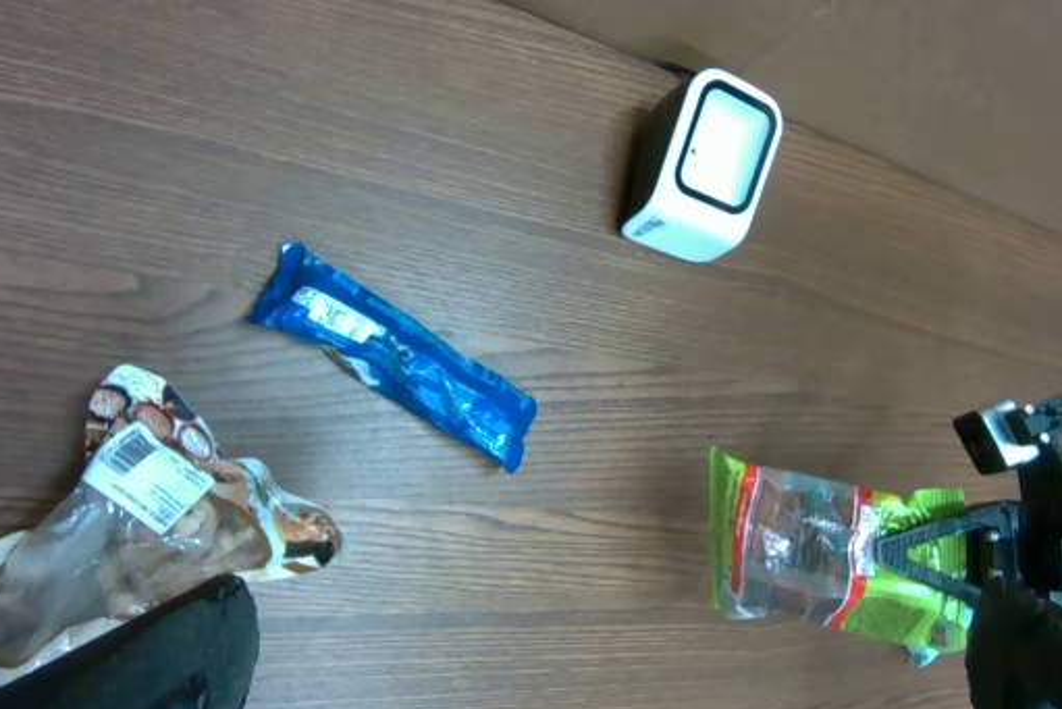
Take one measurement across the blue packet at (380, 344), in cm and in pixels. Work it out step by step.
Physical size ≈ 18.5 cm
Edge pixels: (272, 280), (526, 430)
Size in pixels = √((526 − 272)² + (430 − 280)²) = 295 px
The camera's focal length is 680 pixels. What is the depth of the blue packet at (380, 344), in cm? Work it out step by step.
Distance from the camera = focal length × physical size / size in pixels = 680 × 18.5 / 295 = 42.6 cm
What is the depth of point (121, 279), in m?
0.38
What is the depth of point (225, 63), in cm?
41.5
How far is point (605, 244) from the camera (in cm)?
53.8
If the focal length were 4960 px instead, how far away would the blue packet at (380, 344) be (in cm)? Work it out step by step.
Distance from the camera = focal length × physical size / size in pixels = 4960 × 18.5 / 295 = 311.1 cm
